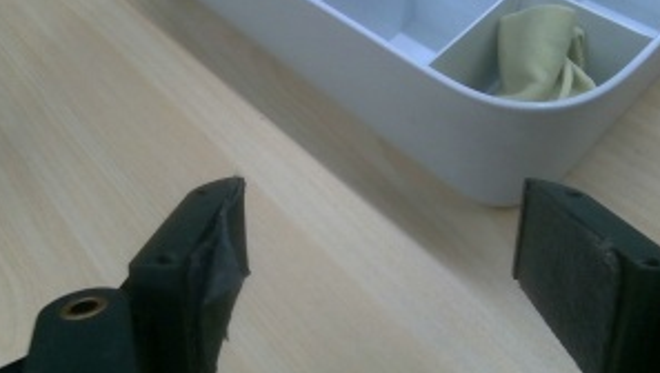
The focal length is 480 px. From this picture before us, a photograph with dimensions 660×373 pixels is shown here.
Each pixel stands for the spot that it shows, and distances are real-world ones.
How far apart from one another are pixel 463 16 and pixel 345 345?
16.7 cm

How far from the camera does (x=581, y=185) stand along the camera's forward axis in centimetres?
21.0

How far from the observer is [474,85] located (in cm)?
21.6

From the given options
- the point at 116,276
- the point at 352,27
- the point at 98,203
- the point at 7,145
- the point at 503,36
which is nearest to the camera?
the point at 352,27

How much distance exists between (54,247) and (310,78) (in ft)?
0.502

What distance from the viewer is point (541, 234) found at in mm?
90

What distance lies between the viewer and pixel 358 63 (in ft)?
0.602

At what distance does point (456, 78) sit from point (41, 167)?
0.226 m

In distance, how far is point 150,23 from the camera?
31.2 cm

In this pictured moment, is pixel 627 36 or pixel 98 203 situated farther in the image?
pixel 98 203

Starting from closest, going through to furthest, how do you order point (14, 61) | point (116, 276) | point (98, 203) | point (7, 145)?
point (116, 276), point (98, 203), point (7, 145), point (14, 61)

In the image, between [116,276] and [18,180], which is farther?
[18,180]

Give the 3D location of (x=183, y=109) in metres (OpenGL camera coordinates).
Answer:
(-0.082, 0.043, -0.270)

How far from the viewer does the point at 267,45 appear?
0.852ft

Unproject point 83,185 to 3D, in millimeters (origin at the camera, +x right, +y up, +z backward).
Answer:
(-131, 1, -256)

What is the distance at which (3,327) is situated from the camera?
0.224 m

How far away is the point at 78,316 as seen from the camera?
0.211 ft

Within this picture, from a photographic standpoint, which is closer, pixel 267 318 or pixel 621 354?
pixel 621 354

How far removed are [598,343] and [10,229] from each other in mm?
272

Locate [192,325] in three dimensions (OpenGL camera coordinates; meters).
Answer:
(-0.020, -0.020, -0.071)

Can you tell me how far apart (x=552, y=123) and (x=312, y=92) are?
0.143 m

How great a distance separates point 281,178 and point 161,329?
0.170 metres

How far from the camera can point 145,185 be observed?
0.818ft
